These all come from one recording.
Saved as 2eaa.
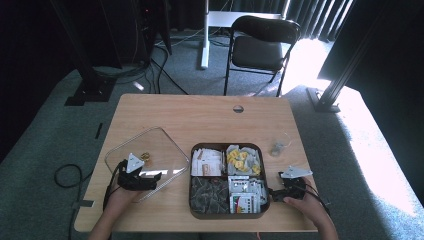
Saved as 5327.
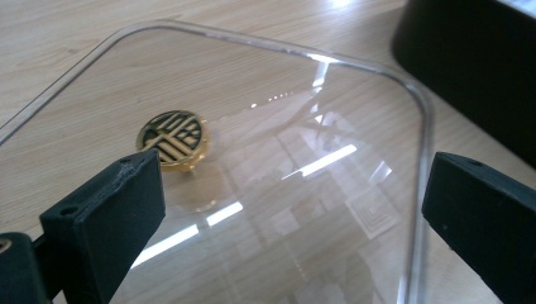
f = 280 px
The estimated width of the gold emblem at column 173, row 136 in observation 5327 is 33 millimetres.
